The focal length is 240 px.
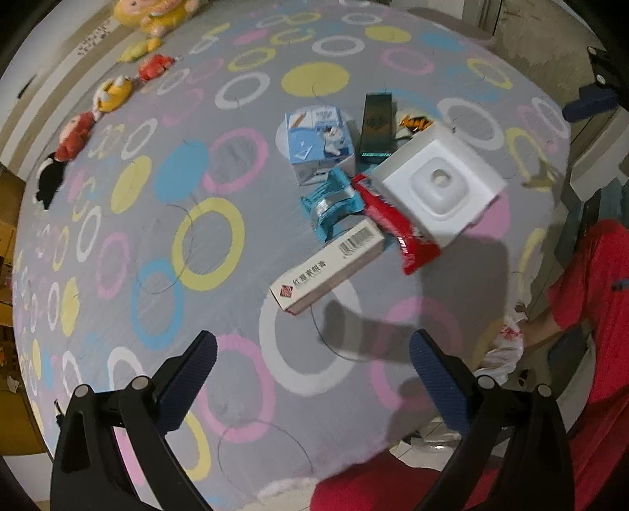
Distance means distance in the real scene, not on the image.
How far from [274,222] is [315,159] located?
7.6 centimetres

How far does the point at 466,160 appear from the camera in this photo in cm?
20.3

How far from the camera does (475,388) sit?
59 mm

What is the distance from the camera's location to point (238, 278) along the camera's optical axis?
0.23 metres

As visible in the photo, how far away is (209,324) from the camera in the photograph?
224 mm

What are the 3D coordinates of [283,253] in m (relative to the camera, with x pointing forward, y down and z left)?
(0.233, -0.010, 0.028)

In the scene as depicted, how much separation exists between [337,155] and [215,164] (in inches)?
6.67

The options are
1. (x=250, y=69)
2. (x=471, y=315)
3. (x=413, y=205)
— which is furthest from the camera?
(x=250, y=69)

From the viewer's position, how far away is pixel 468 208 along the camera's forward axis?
19.7 cm

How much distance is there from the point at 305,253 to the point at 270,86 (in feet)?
0.97

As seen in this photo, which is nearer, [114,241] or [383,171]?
[383,171]

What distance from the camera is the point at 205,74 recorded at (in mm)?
368

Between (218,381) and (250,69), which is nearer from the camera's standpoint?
(218,381)

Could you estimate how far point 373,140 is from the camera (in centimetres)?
23.5

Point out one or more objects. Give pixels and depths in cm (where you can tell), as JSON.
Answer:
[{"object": "long white carton", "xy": [328, 271], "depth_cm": 18.7}, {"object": "blue-white milk carton", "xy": [320, 144], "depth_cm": 21.4}, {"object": "white plastic bag", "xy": [505, 350]}, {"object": "orange wrapper", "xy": [415, 123], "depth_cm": 24.1}, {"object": "white plastic tray", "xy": [442, 183], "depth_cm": 19.6}, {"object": "dark green box", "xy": [377, 126], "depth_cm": 23.8}]

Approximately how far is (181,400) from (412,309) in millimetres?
189

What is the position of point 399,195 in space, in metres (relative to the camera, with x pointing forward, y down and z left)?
(0.228, -0.070, -0.088)

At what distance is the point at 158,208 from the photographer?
0.28m
